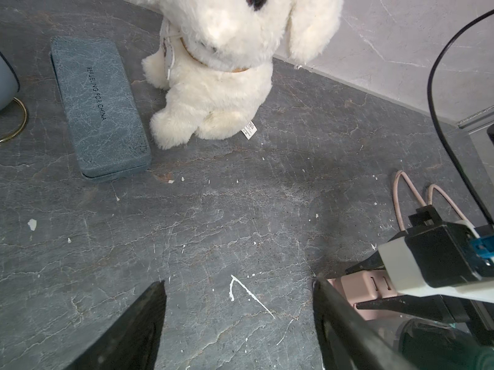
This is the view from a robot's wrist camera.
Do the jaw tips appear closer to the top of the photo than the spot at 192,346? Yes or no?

Yes

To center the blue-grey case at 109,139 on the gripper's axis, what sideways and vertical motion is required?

0.133 meters to the left and 0.024 meters up

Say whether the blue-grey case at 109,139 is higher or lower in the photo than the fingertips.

Higher

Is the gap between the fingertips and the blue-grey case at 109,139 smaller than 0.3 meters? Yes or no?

Yes

